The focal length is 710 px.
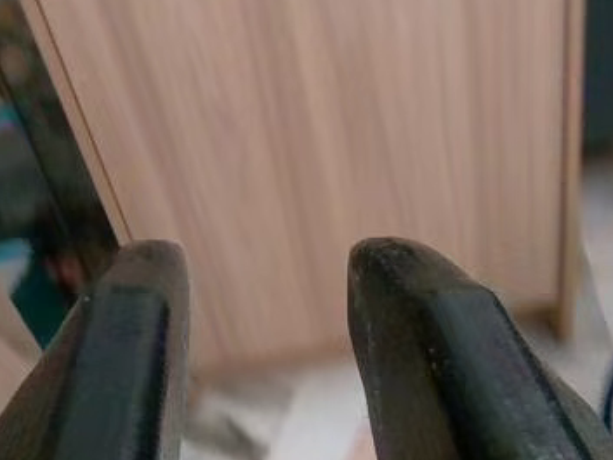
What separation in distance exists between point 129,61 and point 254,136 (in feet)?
0.55

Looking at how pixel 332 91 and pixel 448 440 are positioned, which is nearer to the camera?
pixel 448 440

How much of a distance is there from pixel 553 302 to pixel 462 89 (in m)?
0.37

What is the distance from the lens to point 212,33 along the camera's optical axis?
751 millimetres

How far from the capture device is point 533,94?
2.781ft

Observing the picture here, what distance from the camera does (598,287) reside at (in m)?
1.16

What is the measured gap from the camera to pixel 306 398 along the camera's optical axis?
1.06 metres

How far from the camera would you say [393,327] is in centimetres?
8.2

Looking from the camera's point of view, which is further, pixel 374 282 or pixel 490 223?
pixel 490 223

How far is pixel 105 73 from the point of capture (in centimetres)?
75.7

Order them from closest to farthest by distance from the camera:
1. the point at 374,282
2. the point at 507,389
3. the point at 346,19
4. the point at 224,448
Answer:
the point at 507,389 → the point at 374,282 → the point at 346,19 → the point at 224,448

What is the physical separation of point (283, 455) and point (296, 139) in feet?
1.45

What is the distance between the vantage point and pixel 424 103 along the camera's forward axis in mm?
836

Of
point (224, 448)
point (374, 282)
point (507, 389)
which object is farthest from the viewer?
point (224, 448)

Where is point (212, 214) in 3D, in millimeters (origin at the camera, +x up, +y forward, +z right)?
(20, 882, -119)

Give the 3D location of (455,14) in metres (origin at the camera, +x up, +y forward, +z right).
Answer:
(0.232, 0.779, 0.158)

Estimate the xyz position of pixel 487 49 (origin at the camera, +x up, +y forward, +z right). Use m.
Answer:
(0.200, 0.808, 0.197)

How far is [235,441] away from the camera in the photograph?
101.8 cm

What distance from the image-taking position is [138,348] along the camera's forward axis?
0.07 m

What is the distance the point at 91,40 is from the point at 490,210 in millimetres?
533

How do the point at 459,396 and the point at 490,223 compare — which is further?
the point at 490,223

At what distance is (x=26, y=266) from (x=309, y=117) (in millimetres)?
488

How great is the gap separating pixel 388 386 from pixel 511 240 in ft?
3.01
